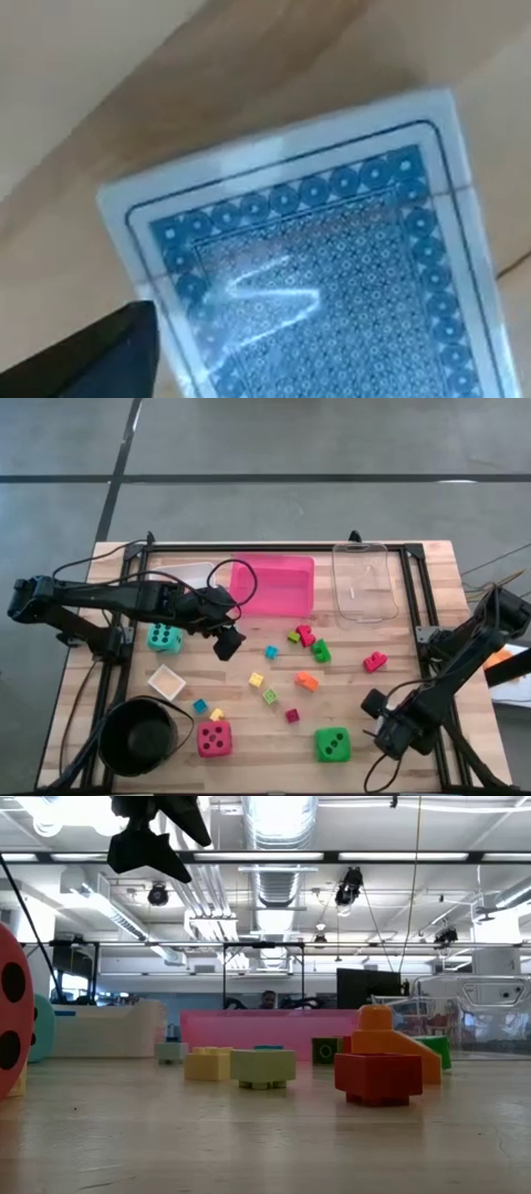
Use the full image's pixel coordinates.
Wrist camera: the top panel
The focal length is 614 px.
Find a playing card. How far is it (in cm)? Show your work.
Location: (321, 340)
Opposite edges: (176, 378), (495, 291)
Apparent size = √((495 − 176)² + (378 − 291)²) = 331 px
Physical size ≈ 6.6 cm
Distance from the camera = focal length × physical size ÷ apparent size = 614 × 6.6 ÷ 331 = 12.2 cm
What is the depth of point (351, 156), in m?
0.110
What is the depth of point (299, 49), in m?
0.123
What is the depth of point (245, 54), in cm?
12.3
